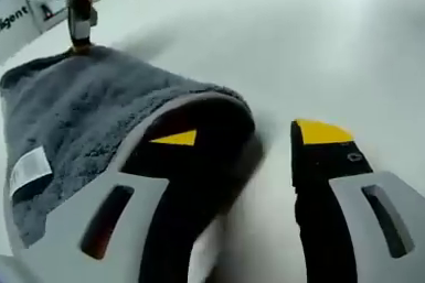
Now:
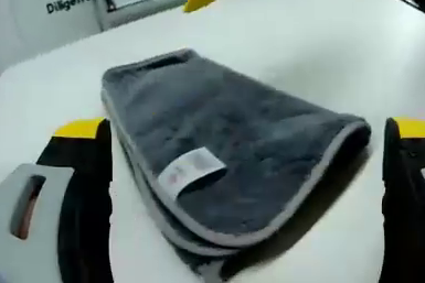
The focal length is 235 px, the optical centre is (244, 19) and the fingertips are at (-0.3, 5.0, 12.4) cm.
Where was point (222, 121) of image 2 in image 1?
[69, 113]
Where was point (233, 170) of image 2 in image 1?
[57, 175]
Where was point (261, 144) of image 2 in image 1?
[91, 140]
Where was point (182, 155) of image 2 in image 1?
[20, 159]
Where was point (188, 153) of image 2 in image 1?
[24, 156]
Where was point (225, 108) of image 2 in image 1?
[81, 96]
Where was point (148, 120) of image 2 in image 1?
[21, 122]
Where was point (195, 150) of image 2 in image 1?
[32, 151]
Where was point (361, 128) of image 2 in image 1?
[209, 100]
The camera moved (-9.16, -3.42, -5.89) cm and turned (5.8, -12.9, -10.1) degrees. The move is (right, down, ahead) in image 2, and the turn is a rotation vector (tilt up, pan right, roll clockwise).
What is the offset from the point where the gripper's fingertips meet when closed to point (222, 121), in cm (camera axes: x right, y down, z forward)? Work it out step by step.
Match in image 1: (69, 113)
Lens distortion: too large to triangulate
Estimated depth ≈ 21.1 cm
Right of the camera ≈ -2.1 cm
Down from the camera ≈ 9.9 cm
From the fingertips = (right, down, depth) − fingertips = (-2.1, 9.9, 21.1) − (-0.3, 5.0, 12.4) = (-1.8, 4.9, 8.7) cm
Would closing now pinch that exact spot? no
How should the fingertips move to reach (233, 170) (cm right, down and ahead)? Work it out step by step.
Match in image 1: (57, 175)
Lens distortion: too large to triangulate
Estimated depth ≈ 15.0 cm
Right of the camera ≈ -0.8 cm
Down from the camera ≈ 11.3 cm
From the fingertips = (right, down, depth) − fingertips = (-0.8, 11.3, 15.0) − (-0.3, 5.0, 12.4) = (-0.5, 6.3, 2.6) cm
Would closing now pinch that exact spot? no
